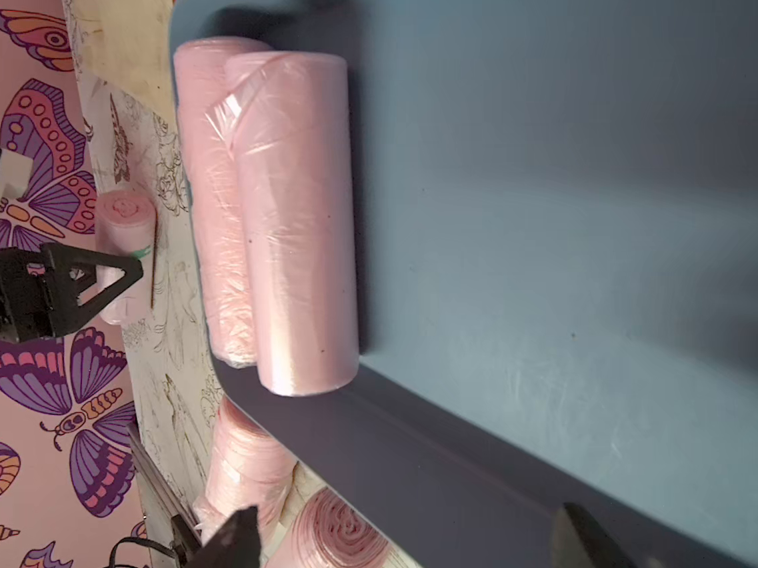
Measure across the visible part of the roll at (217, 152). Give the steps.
True size ≈ 13.4 cm
Edge pixels: (209, 343), (222, 37)
Size in pixels = √((222 - 209)² + (343 - 37)²) = 306 px
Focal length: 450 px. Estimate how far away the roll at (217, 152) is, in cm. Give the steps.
Depth = focal length · true size / size in pixels = 450 · 13.4 / 306 = 19.7 cm
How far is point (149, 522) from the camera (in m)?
0.73
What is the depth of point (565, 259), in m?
0.13
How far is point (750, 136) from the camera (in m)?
0.10
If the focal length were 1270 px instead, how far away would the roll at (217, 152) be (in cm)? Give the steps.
Depth = focal length · true size / size in pixels = 1270 · 13.4 / 306 = 55.6 cm
